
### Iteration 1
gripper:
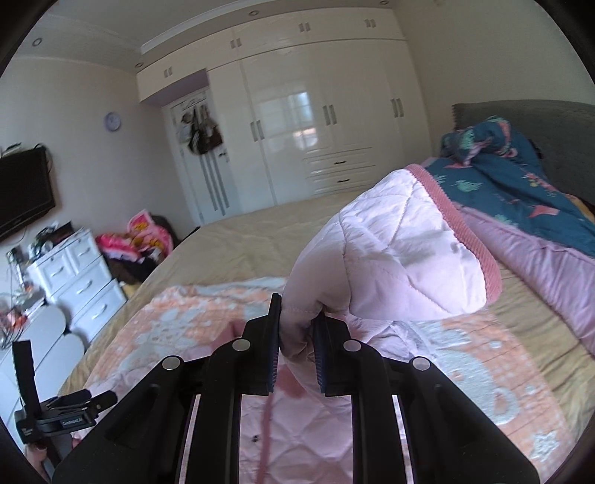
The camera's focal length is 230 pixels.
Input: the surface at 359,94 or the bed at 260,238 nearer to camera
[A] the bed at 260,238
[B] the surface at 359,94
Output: A

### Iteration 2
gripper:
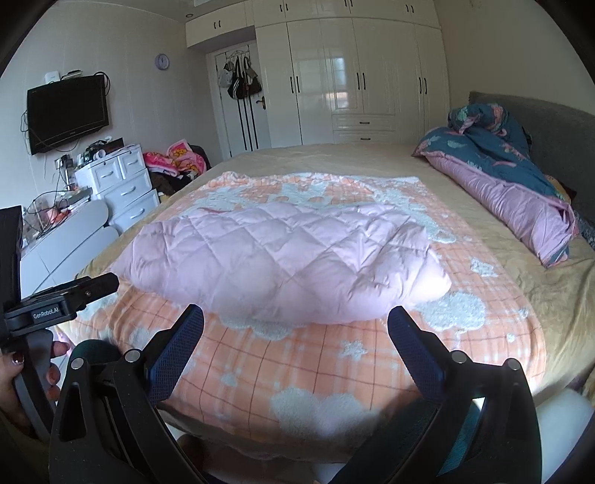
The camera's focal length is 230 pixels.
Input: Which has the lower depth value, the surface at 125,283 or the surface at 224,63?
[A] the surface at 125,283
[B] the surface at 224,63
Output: A
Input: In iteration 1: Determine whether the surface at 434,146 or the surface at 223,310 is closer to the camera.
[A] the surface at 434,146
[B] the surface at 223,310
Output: B
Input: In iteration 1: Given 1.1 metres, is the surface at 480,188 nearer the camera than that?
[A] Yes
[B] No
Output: A
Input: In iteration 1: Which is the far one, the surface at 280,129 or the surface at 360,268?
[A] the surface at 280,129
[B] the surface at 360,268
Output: A
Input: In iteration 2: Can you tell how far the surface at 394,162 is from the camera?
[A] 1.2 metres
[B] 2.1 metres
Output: A
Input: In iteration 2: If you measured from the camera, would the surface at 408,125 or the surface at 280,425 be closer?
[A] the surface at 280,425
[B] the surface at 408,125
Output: A
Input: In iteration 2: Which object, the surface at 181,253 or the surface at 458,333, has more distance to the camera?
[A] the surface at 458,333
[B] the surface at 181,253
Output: B
